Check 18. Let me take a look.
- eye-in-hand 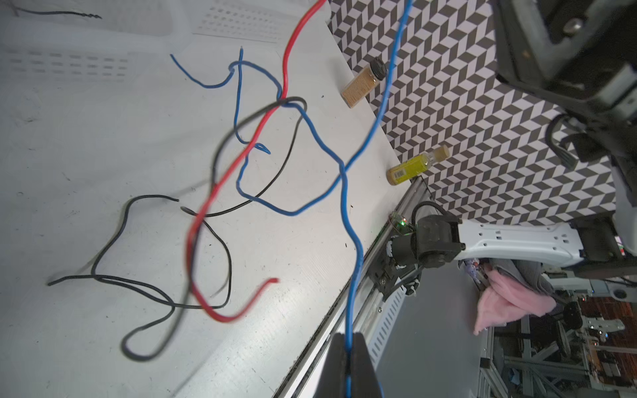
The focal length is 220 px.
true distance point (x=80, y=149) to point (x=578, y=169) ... 83.9 centimeters
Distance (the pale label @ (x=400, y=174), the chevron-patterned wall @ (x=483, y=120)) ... 23.7 centimeters
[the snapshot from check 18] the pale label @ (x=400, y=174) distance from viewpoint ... 54.6 centimeters
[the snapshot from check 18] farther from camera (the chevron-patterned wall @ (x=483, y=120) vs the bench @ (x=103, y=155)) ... the chevron-patterned wall
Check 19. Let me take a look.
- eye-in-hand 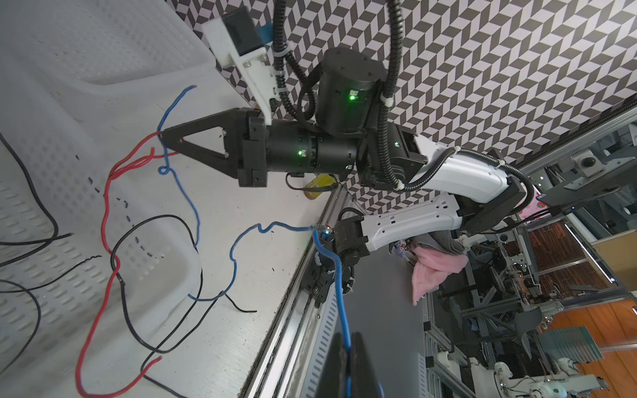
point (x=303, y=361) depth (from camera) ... 41.0 centimeters
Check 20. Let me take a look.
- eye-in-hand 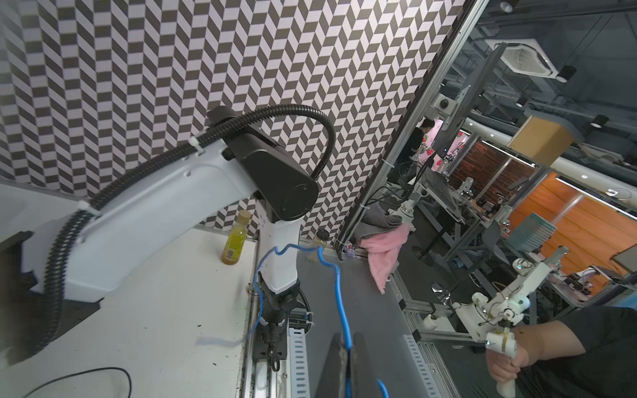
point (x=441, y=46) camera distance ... 58.5 centimeters
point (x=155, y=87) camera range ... 49.8 centimeters
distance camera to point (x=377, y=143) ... 68.7 centimeters
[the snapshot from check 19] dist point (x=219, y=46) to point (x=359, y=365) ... 24.9 centimeters
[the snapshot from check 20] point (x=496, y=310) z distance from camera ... 72.3 centimeters
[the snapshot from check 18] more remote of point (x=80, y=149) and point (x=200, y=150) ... point (x=200, y=150)
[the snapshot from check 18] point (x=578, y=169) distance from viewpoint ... 50.1 centimeters
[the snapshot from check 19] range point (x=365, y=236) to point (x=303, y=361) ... 24.7 centimeters
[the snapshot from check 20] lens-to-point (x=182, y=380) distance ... 38.4 centimeters
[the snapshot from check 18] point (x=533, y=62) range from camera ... 13.9 centimeters
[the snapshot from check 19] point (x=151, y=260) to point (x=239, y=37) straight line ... 31.2 centimeters
